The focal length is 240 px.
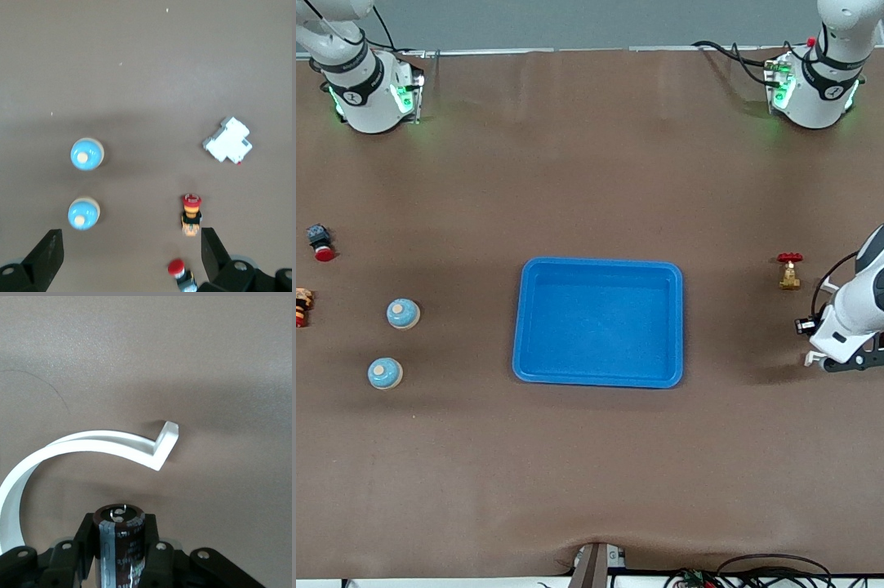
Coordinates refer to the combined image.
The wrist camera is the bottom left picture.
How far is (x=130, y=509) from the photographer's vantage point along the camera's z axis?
0.15 m

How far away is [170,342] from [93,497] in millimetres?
121

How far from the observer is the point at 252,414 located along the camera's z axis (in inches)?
6.23

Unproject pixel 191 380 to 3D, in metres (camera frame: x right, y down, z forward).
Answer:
(0.029, -0.039, 0.156)

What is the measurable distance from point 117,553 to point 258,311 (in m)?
0.16

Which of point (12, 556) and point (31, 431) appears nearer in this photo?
point (12, 556)

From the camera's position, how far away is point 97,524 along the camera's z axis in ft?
0.43

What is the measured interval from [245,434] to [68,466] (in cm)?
12.5

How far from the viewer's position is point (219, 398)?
0.16 metres

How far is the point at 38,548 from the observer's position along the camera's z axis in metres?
0.20

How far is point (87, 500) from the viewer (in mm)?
182

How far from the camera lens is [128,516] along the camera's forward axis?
140mm

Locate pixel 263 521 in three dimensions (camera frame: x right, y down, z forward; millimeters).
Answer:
(84, 57, 176)

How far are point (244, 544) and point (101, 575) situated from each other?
0.361 ft

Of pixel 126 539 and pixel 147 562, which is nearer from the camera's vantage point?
pixel 147 562

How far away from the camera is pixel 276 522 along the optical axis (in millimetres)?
176

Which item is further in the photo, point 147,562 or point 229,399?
point 229,399

